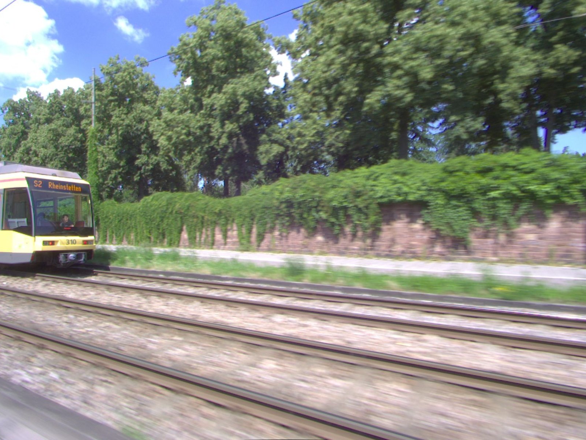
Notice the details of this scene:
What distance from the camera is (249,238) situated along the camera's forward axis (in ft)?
56.8

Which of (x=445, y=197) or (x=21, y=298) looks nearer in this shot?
(x=21, y=298)

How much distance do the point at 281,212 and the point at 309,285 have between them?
761 cm

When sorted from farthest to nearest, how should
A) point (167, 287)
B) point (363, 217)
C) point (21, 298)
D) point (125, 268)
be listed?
point (363, 217)
point (125, 268)
point (167, 287)
point (21, 298)

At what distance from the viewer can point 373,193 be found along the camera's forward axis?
43.5 ft

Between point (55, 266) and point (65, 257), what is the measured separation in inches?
109

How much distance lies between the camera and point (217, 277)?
10.0 metres

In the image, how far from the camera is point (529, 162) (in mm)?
11042

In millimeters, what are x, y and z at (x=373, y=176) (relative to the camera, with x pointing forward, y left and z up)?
(13464, -2980, 1541)

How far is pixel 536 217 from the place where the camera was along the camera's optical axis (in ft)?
36.4

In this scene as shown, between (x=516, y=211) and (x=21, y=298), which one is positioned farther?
(x=516, y=211)

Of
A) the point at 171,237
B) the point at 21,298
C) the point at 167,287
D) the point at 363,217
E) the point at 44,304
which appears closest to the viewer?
the point at 44,304

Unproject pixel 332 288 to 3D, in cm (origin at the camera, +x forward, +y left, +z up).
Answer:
(834, -90, -152)

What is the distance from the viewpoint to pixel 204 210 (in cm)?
1914

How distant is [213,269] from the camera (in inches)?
419

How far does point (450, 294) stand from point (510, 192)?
5559 millimetres

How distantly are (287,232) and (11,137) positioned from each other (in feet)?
153

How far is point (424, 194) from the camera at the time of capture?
40.3 ft

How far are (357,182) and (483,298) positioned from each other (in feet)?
24.8

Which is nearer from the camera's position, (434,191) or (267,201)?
(434,191)

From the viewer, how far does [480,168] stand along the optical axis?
38.2 feet

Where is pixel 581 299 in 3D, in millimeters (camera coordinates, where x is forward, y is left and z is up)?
(6400, -5046, -1343)

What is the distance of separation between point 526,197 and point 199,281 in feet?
32.6
